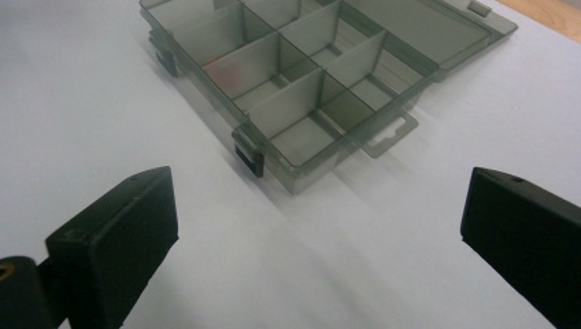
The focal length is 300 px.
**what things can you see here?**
i can see a see-through grey plastic organizer with compartments and an open lid, plus the black gripper fingers.

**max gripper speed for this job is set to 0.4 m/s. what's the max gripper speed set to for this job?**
the max gripper speed is set to 0.4 m/s.

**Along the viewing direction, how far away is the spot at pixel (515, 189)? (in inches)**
Approx. 3.0 in.

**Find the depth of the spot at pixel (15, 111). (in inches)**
Approx. 8.9 in.

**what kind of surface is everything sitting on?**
it's a plain white surface, with a bit of something wood-coloured in the top right corner.

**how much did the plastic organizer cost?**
i can't tell the price of the organizer from a photo.

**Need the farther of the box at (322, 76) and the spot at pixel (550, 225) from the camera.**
The box at (322, 76).

